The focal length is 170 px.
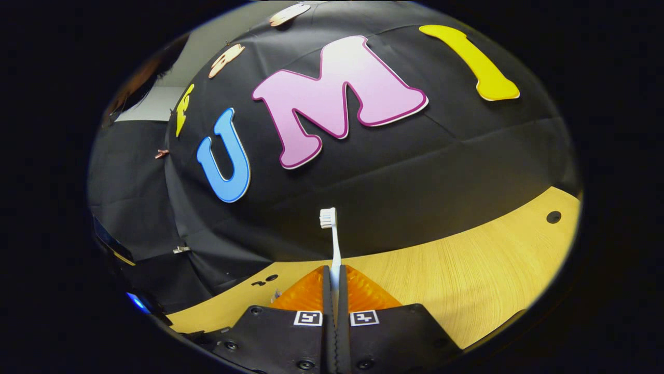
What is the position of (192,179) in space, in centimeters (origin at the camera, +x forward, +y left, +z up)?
(60.4, 68.3, 6.6)

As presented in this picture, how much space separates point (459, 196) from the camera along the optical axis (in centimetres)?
26.5

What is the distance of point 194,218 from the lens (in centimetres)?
65.7

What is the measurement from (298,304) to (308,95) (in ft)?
1.283

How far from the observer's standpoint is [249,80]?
35.1cm

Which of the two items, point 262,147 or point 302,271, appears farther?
point 302,271

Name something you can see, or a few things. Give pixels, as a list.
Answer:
- toothbrush [336, 259]

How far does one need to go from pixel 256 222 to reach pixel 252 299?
30.2 cm

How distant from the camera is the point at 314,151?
1.126ft

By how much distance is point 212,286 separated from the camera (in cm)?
61.4

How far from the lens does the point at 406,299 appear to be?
197 mm

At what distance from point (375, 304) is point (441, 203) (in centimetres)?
29.6

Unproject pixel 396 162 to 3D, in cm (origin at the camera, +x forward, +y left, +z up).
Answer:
(29.4, -12.3, 6.3)

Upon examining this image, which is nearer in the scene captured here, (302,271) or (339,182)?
(339,182)

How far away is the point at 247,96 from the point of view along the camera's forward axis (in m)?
0.365

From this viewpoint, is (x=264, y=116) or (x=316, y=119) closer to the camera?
(x=316, y=119)

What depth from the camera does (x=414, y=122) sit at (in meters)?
0.253

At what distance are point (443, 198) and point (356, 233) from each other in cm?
22.6
